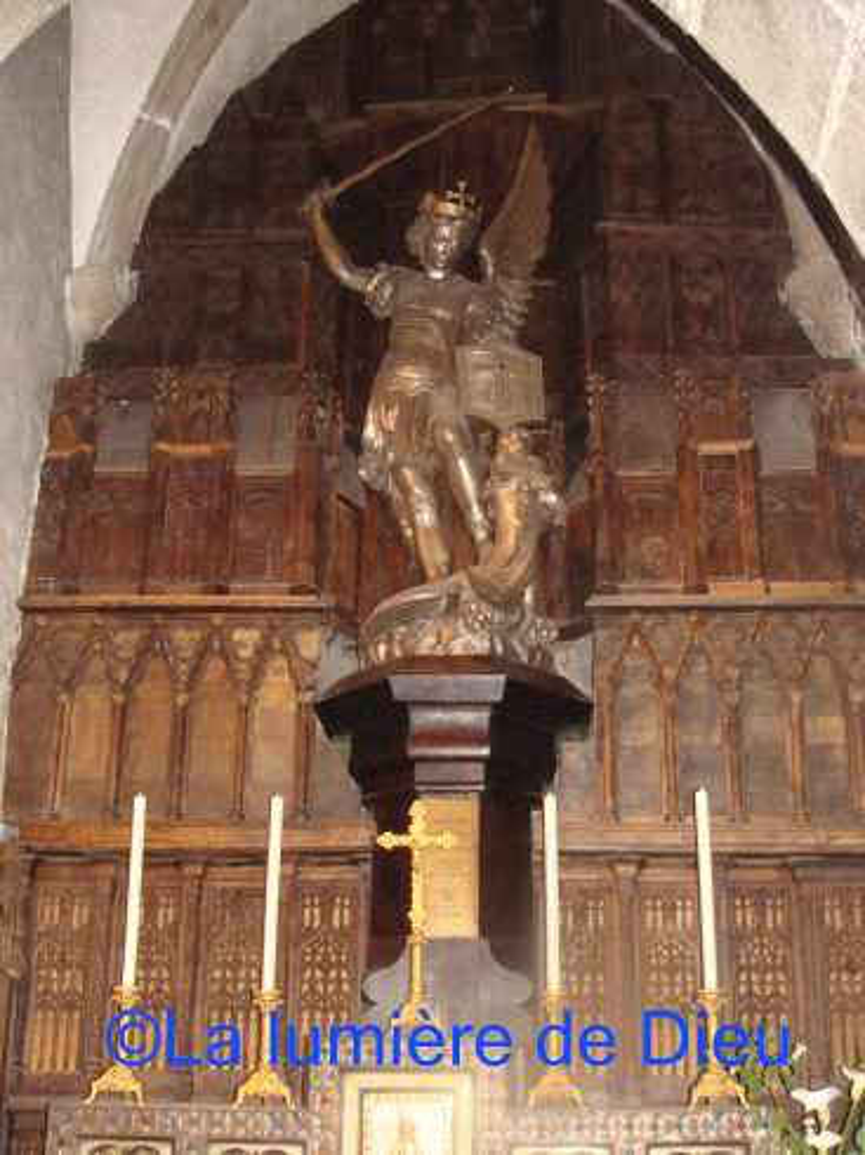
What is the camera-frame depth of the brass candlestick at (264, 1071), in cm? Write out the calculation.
Edge pixels: (262, 989), (262, 1101)
Actual span parallel to the image plane: about 34.2 cm
Span in pixels = 1101 - 989 = 112 px
Focal length: about 1350 px
Depth = focal length * actual span / span in pixels = 1350 * 34.2 / 112 = 412.2 cm
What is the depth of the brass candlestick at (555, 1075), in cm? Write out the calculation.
Edge pixels: (558, 990), (556, 1104)
Actual span parallel to the image plane: about 34.7 cm
Span in pixels = sqrt((558 - 556)^2 + (1104 - 990)^2) = 114 px
Depth = focal length * actual span / span in pixels = 1350 * 34.7 / 114 = 410.9 cm
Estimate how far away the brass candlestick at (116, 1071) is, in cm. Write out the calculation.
Edge pixels: (126, 985), (124, 1099)
Actual span parallel to the image plane: about 34.5 cm
Span in pixels = sqrt((126 - 124)^2 + (1099 - 985)^2) = 114 px
Depth = focal length * actual span / span in pixels = 1350 * 34.5 / 114 = 408.6 cm
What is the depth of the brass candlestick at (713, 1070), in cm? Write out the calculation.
Edge pixels: (712, 988), (714, 1104)
Actual span parallel to the image plane: about 33.5 cm
Span in pixels = sqrt((714 - 712)^2 + (1104 - 988)^2) = 116 px
Depth = focal length * actual span / span in pixels = 1350 * 33.5 / 116 = 389.9 cm
